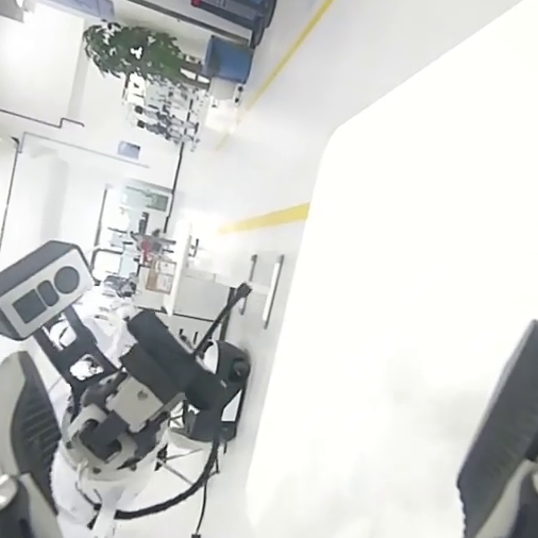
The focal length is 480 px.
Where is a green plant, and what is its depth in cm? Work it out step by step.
Position in the image: (121, 51)
Edge pixels: (83, 46), (192, 58)
Apparent size = sqrt((192 - 83)^2 + (58 - 46)^2) = 110 px
Physical size ≈ 116.3 cm
Distance = focal length * physical size / apparent size = 480 * 116.3 / 110 = 507.5 cm
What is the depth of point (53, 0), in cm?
450.2
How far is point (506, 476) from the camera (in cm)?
7.9
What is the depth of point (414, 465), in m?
0.361
